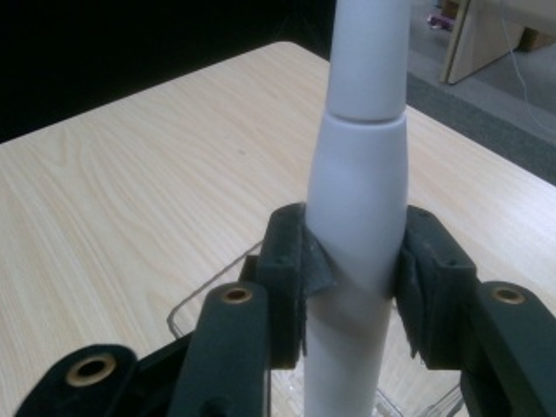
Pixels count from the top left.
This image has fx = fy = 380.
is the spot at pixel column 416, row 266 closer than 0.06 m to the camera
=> No.
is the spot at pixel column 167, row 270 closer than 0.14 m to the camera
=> No.
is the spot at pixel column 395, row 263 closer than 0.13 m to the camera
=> Yes.
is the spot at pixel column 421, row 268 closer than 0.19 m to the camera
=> Yes.
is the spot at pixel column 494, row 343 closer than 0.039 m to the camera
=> No.
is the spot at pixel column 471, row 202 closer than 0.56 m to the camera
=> Yes.
